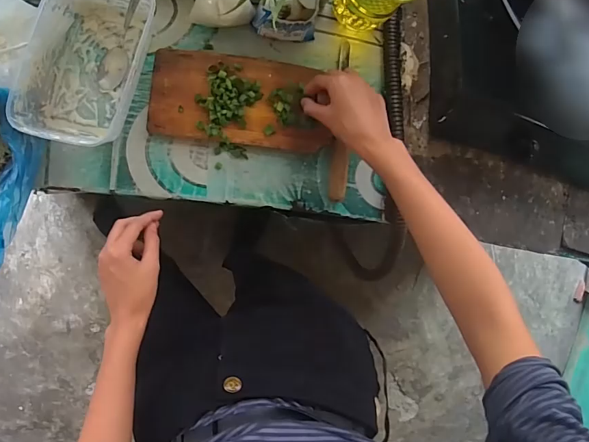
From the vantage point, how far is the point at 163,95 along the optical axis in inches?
19.18

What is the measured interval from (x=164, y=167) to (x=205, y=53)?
157 millimetres

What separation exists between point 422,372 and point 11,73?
5.685 ft

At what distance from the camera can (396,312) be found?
1.547m

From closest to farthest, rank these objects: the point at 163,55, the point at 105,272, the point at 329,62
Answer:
1. the point at 105,272
2. the point at 163,55
3. the point at 329,62

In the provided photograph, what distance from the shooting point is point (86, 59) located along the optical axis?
0.468 metres

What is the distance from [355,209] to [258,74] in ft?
0.722

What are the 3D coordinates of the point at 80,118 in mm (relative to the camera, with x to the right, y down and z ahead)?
(-263, -139, 475)

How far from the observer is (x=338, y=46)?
54.9 cm

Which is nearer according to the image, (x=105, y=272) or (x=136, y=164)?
(x=105, y=272)

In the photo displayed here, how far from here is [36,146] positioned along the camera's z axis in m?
0.423

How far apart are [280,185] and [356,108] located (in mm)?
159

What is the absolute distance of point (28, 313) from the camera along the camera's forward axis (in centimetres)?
121.0

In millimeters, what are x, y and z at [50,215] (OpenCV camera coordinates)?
(-778, -34, 1191)

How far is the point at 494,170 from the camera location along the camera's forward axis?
2.087ft

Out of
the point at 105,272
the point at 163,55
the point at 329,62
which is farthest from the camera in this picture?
the point at 329,62

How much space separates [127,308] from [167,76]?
28.6 centimetres

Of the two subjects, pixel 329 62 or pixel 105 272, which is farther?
pixel 329 62

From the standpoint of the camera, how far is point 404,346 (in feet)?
5.261

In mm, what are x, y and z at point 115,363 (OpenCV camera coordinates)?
(-178, 142, 378)

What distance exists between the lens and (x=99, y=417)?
341 mm

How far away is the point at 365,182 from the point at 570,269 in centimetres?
199.9
